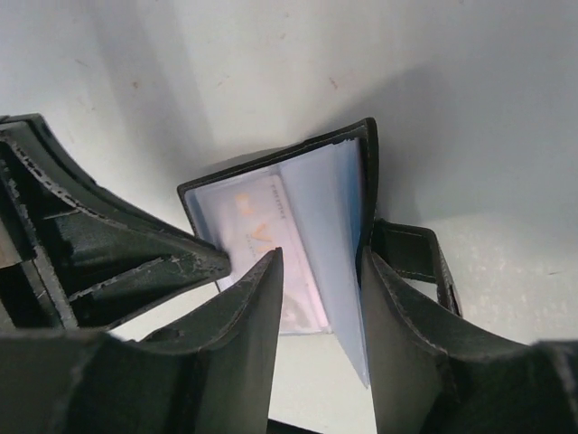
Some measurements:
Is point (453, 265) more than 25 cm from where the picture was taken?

no

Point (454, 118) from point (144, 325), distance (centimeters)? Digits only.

30.6

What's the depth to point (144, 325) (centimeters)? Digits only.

34.8

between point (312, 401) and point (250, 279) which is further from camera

point (312, 401)

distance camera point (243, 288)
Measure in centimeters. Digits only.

10.6

